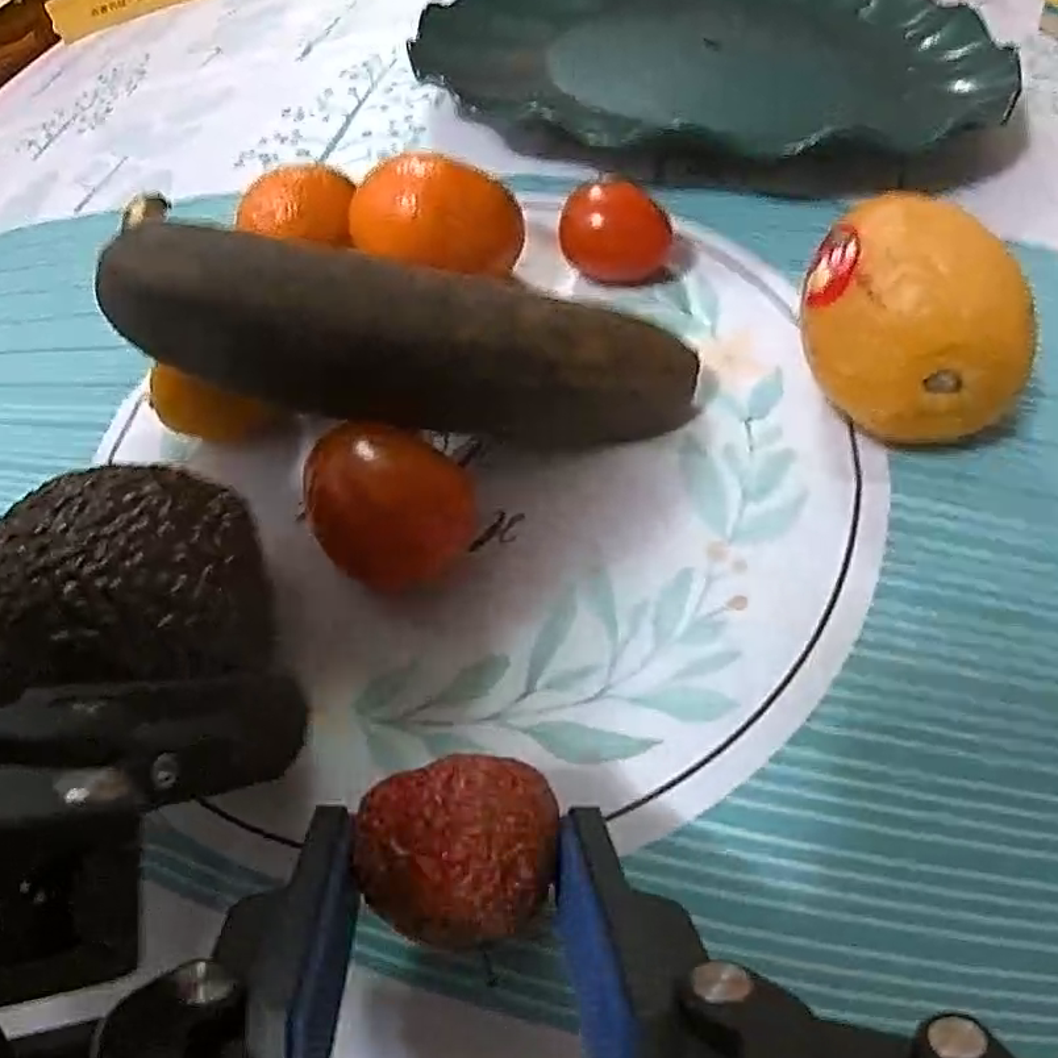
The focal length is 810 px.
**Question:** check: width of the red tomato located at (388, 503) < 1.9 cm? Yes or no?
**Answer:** No

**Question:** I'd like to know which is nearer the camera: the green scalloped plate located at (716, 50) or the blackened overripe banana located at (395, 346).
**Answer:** Looks like the blackened overripe banana.

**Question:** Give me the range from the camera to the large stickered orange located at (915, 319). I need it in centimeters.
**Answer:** Its depth is about 12.8 cm.

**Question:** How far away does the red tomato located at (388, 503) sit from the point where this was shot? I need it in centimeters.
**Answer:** 15.0 cm, roughly.

